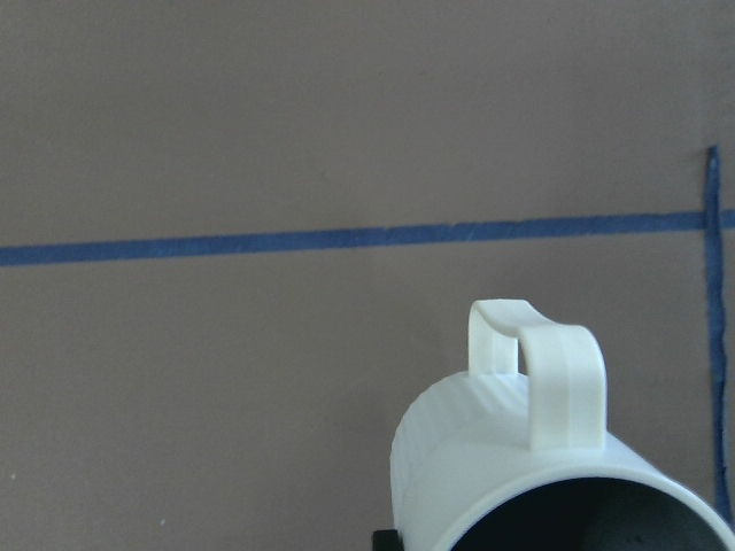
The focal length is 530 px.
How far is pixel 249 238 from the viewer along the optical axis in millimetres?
271

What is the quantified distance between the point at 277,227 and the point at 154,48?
0.11 meters

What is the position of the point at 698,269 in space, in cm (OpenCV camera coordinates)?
(17.1, -0.5, 27.6)

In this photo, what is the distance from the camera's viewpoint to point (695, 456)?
28.0 cm

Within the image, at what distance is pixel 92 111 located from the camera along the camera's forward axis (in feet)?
0.87

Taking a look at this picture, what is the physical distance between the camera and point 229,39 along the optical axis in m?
0.27

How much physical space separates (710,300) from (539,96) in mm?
138

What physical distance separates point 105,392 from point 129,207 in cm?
9.5

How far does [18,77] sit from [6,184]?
2.11 inches

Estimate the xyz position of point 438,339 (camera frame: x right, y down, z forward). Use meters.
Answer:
(0.036, 0.031, 0.275)

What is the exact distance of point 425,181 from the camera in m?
0.27

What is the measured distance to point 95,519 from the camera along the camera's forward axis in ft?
0.91

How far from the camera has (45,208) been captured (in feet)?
0.88

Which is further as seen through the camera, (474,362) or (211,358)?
(211,358)

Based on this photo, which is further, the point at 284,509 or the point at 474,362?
the point at 284,509

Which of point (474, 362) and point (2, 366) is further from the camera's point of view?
point (2, 366)

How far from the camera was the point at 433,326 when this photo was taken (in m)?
0.28

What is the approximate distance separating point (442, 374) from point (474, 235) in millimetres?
74

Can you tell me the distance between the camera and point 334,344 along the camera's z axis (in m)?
0.28

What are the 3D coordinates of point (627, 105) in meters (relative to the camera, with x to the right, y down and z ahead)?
(0.132, -0.088, 0.271)

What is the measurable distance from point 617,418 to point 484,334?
0.402 ft
